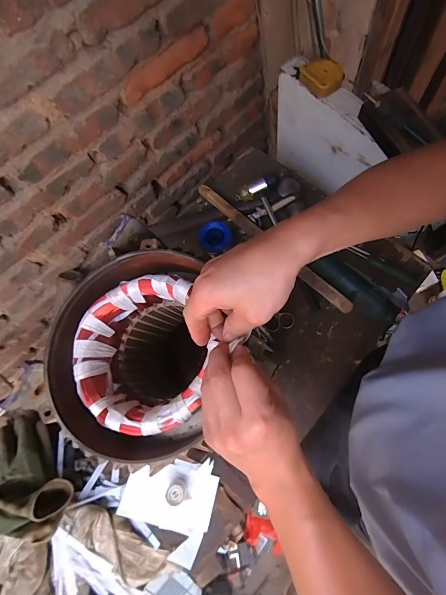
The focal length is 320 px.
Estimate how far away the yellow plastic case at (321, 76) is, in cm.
62.3
